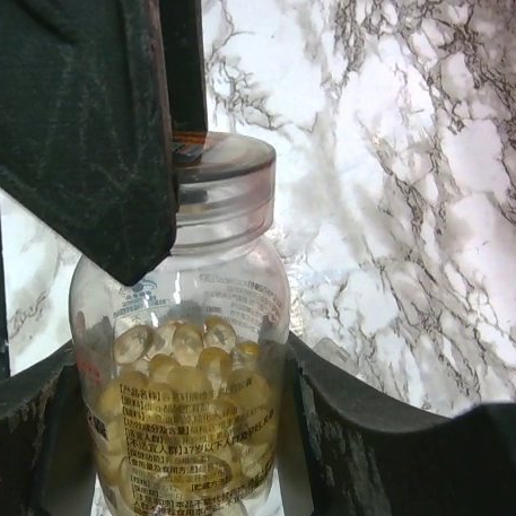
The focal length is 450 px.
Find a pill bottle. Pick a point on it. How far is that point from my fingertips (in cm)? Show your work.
Where the fingertips would meet: at (188, 332), depth ≈ 14.9 cm
Pill bottle: at (182, 349), depth ≈ 8.9 cm
Forward = object depth - fingertip depth = 8.9 - 14.9 = -6.0 cm
Right of the fingertips ≈ 0.1 cm
Down from the fingertips ≈ -0.4 cm
Straight-line distance = √(forward² + right² + down²) = √((-6.0)² + 0.1² + (-0.4)²) = 6.0 cm
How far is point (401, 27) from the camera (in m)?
0.347
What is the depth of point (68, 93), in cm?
5.8
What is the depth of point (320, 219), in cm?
31.7
